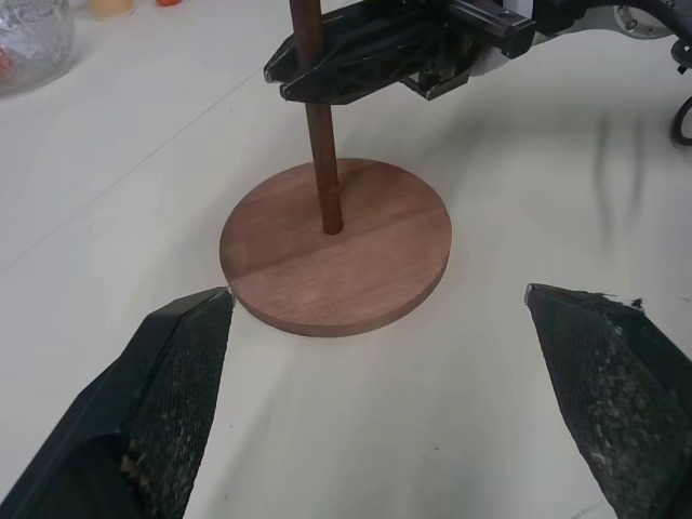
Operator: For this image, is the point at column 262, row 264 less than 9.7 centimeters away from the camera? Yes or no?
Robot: No
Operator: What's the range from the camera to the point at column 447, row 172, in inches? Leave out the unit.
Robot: 12.1
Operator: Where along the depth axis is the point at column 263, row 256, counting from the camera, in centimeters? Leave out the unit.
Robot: 24.6
